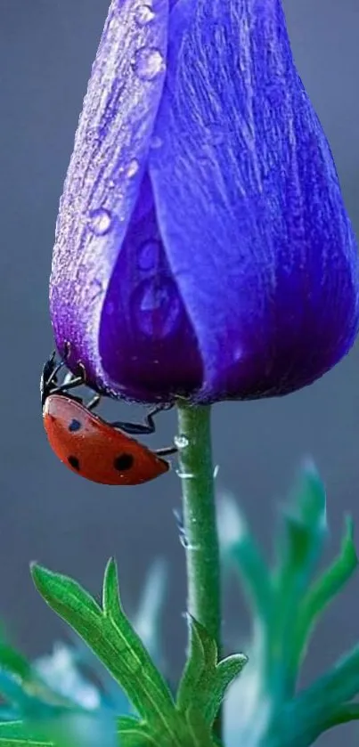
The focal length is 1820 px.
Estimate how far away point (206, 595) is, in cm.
8.2
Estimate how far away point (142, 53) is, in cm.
7.6
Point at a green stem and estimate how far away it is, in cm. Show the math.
Location: (199, 520)
Endpoints: (191, 408), (217, 731)
Span in the image = sqrt((217 - 191)^2 + (731 - 408)^2) = 324 px
True span: about 1.4 cm
Distance = focal length * true span / span in the image = 1820 * 1.4 / 324 = 7.9 cm
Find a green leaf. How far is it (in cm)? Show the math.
Location: (112, 643)
Endpoints: (39, 566), (176, 742)
Span in the image = sqrt((176 - 39)^2 + (742 - 566)^2) = 223 px
True span: about 1.0 cm
Distance = focal length * true span / span in the image = 1820 * 1.0 / 223 = 8.2 cm
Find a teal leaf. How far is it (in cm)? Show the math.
Location: (295, 571)
Endpoints: (275, 686), (313, 467)
Span in the image = sqrt((313 - 275)^2 + (686 - 467)^2) = 222 px
True span: about 1.1 cm
Distance = focal length * true span / span in the image = 1820 * 1.1 / 222 = 9.0 cm
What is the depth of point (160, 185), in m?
0.076
